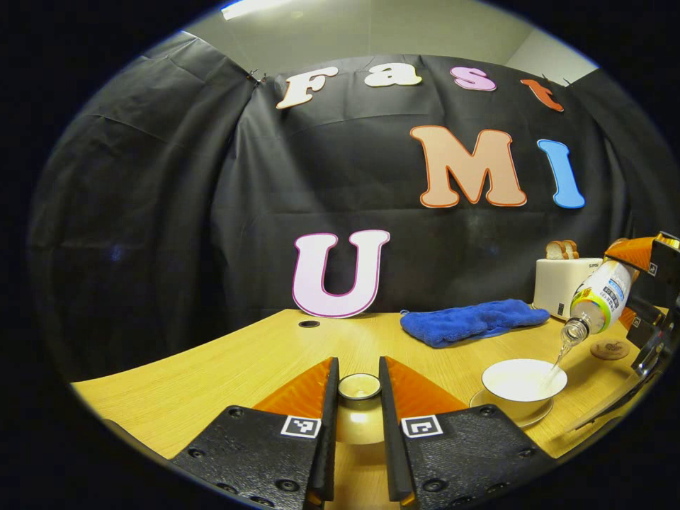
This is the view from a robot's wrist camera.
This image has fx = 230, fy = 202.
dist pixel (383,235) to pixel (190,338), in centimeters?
It's about 67.7cm.
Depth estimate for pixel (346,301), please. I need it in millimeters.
About 616mm from the camera.
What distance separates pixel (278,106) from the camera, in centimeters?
Close to 74.6cm.
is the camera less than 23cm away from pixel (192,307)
no
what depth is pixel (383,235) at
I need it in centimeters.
That's 67.2cm.
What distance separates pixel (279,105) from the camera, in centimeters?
Roughly 74.9cm.
